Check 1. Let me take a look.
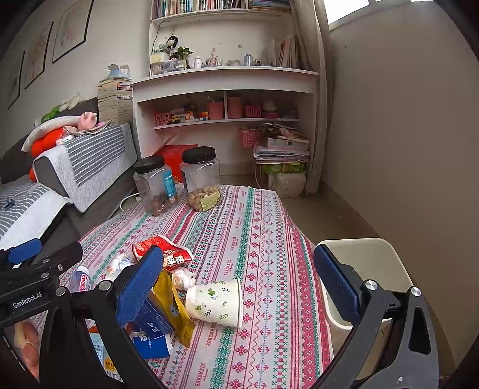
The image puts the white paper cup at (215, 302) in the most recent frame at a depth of 0.23 m.
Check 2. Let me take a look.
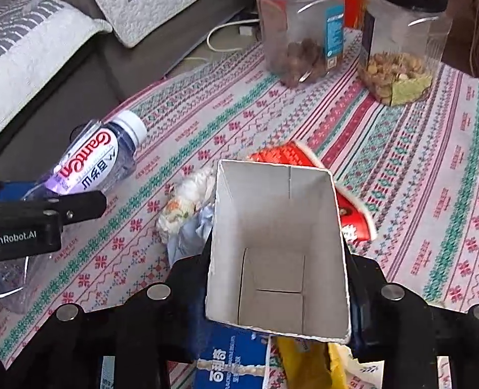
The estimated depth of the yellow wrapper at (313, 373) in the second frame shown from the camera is 0.19 m.
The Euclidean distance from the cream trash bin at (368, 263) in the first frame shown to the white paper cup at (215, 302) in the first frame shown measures 0.41 m.
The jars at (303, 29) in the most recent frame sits 0.35 m from the camera.
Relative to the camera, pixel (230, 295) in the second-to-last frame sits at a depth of 0.24 m.
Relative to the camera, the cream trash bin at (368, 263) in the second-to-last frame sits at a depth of 0.38 m.
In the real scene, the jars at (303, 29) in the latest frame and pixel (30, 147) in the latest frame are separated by 0.58 m, point to point.
